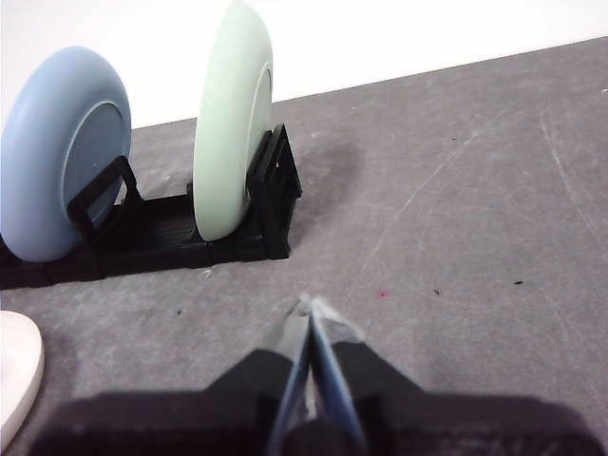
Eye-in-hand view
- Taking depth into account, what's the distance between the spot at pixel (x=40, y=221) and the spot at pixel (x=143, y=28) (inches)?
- Approximately 20 in.
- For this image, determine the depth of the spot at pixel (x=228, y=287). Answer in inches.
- I'd estimate 14 in.
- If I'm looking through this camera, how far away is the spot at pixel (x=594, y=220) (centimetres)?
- Estimated at 32 cm.
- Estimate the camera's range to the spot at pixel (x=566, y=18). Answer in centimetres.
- Around 66 cm.
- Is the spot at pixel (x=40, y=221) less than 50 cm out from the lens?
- yes
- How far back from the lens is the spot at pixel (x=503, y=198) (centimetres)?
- 37 cm or so.
